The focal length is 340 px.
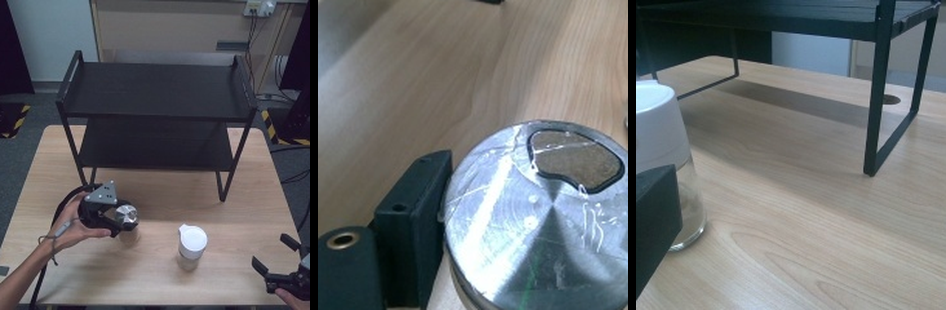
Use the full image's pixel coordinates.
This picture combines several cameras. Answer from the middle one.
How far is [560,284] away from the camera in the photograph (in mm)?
74

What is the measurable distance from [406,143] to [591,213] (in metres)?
0.313

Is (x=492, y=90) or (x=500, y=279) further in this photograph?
(x=492, y=90)

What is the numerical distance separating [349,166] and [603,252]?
0.324 meters

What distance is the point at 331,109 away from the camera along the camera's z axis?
0.410 meters

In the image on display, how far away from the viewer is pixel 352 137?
1.259ft

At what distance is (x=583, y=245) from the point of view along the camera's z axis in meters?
0.077

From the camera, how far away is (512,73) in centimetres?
43.2

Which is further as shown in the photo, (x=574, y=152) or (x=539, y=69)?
(x=539, y=69)

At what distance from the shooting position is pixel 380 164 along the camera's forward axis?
0.360 m

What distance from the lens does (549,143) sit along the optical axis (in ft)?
0.308

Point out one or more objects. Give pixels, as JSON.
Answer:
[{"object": "round steel-lidded glass jar", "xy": [551, 224]}]

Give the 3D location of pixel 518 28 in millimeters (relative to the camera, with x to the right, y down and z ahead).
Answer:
(67, -184, 485)

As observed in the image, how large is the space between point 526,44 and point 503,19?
0.214ft

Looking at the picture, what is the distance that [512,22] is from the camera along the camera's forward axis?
0.493 meters

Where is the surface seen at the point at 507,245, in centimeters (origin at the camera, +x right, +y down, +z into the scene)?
(0.8, 2.1, 7.9)

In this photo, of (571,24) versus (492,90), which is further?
(571,24)

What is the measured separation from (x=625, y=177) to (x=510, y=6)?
0.490 meters
